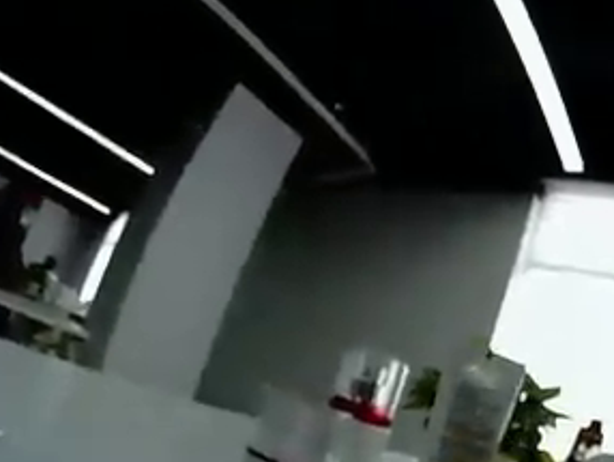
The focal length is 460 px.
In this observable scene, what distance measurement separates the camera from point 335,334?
311.7 cm

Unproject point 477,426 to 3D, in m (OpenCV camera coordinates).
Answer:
(0.105, 0.121, 0.251)

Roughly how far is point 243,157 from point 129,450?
2761 millimetres

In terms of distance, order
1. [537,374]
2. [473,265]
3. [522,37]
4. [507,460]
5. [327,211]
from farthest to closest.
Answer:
[327,211], [473,265], [537,374], [522,37], [507,460]

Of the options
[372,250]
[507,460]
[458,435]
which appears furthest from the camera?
[372,250]

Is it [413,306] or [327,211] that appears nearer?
[413,306]

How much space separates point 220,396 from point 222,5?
2930 mm

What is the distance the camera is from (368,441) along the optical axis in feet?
0.94

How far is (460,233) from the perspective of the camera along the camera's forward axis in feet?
9.45

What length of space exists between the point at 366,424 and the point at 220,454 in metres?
0.37

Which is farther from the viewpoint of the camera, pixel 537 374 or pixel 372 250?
pixel 372 250

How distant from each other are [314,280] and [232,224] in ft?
2.85

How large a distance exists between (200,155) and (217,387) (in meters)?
1.96

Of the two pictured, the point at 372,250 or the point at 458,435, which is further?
the point at 372,250

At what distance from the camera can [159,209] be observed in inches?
109.03

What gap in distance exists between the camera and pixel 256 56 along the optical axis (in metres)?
2.82

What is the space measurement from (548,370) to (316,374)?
62.14 inches

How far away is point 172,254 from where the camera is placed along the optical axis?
107.94 inches

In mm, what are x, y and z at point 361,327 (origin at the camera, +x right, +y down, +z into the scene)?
(365, 646, 2993)

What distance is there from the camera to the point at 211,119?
117.13 inches

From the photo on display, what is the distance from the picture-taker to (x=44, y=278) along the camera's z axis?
426.8 centimetres

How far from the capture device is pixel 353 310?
3125mm

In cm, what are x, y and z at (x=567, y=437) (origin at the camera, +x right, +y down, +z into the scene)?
(126.6, 97.5, 179.6)
